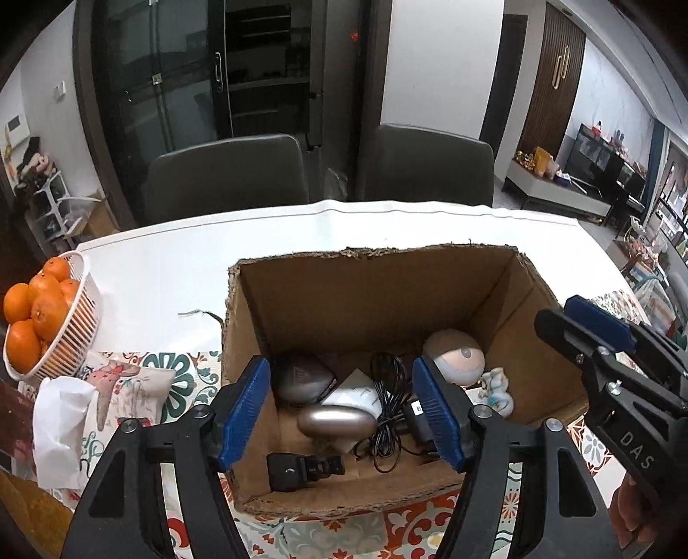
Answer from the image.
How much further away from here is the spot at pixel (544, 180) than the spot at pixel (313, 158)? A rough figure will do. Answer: 314 mm
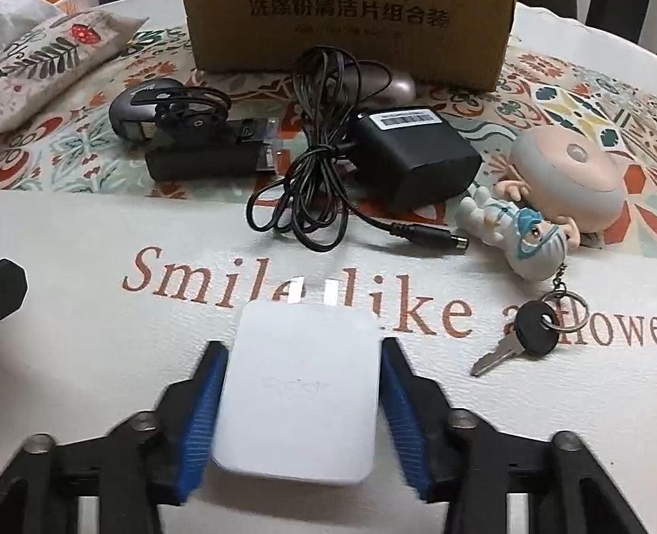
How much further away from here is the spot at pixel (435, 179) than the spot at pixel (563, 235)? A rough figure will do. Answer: 26 mm
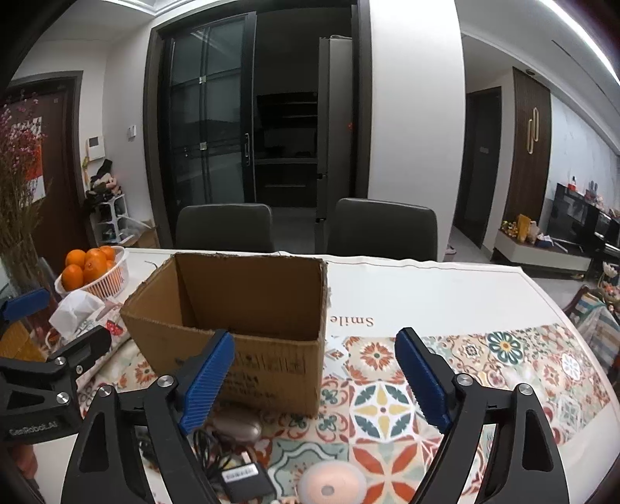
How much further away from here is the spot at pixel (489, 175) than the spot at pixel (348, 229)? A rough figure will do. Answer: 1417 mm
